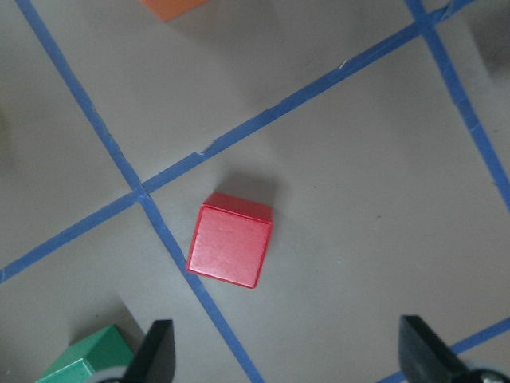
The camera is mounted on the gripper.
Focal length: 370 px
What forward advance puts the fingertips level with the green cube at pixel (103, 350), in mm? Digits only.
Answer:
113
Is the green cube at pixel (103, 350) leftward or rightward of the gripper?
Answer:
left
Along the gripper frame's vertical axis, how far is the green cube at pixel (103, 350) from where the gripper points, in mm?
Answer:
down 77
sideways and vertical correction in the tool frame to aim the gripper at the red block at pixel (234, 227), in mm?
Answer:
left 26; up 25
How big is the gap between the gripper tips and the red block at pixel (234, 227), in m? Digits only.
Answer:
0.093
